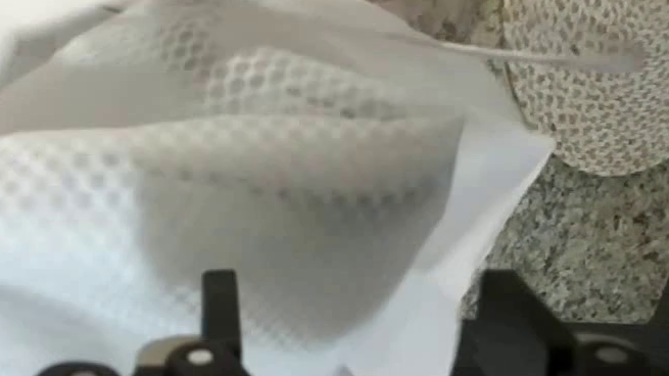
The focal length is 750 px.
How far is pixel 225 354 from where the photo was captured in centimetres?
12.3

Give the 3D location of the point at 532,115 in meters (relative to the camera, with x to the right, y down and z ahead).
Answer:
(0.156, -0.057, 0.638)

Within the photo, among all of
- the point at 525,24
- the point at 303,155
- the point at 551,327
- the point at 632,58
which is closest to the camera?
the point at 551,327

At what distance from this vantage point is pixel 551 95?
0.642m

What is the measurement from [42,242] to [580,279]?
2.193 feet

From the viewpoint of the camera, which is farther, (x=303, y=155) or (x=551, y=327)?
(x=303, y=155)

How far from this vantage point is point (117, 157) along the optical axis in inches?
6.15

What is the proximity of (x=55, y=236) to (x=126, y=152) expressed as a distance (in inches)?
0.93

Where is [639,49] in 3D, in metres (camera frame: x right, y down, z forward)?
(0.256, -0.116, 0.694)

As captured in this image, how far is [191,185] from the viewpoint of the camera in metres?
0.161

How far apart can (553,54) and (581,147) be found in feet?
0.325

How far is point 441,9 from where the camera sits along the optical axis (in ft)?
1.807

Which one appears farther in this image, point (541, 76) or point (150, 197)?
point (541, 76)

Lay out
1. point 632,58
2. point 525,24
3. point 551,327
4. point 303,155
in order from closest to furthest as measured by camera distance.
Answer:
point 551,327
point 303,155
point 525,24
point 632,58

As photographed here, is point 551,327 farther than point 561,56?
No

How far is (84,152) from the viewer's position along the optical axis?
156 mm

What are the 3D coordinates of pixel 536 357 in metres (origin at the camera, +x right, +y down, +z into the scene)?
(0.037, 0.032, 0.145)

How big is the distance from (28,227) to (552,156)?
0.574 m

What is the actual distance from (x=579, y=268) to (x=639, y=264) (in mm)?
94

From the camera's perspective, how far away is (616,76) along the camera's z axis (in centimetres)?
68.6

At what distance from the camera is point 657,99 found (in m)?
0.729

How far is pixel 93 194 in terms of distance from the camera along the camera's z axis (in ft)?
0.509

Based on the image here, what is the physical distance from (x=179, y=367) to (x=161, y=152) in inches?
2.22
